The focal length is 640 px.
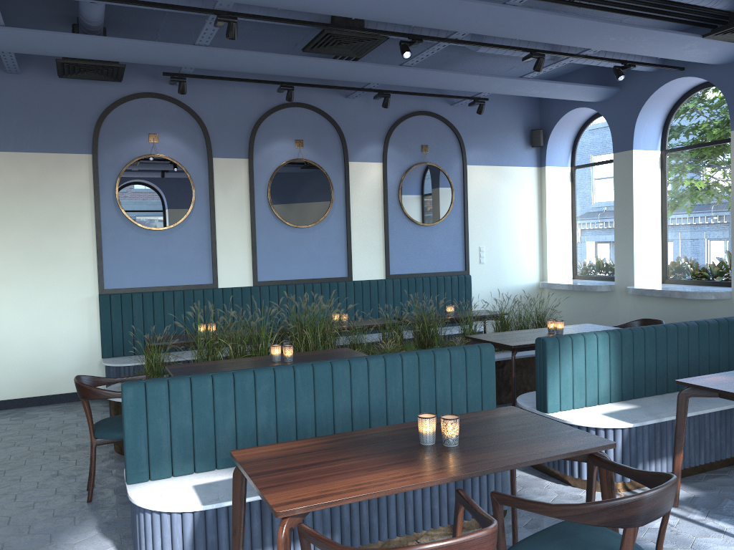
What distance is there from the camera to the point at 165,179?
7222 millimetres

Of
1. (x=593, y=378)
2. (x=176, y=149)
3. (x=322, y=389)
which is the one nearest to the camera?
(x=322, y=389)

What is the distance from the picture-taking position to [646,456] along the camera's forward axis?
4.00 metres

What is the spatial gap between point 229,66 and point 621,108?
4.86 m

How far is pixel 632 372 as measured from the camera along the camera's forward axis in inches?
176

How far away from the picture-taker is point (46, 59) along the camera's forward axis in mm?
6706

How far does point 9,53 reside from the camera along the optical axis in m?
6.57

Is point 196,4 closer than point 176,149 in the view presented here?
Yes

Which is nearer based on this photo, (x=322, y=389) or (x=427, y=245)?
(x=322, y=389)

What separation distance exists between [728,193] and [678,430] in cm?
459

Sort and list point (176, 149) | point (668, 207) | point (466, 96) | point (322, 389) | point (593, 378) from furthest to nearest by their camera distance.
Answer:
point (466, 96) > point (668, 207) > point (176, 149) > point (593, 378) > point (322, 389)

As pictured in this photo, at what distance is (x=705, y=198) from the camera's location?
24.6ft

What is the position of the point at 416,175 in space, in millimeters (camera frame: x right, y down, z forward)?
(669, -1334, 8543)

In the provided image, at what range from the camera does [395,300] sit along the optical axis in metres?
8.38

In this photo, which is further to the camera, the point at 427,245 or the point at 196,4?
the point at 427,245

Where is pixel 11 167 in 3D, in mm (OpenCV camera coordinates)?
(-3696, -1120, 6601)

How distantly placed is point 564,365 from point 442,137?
16.8 feet

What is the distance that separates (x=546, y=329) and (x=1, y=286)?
18.2ft

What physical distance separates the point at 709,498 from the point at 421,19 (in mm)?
3953

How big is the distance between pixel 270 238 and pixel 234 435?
4.63 m

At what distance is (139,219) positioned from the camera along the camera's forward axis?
280 inches

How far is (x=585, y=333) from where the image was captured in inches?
172

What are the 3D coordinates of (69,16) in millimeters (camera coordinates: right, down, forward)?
(-2871, -2504, 6142)
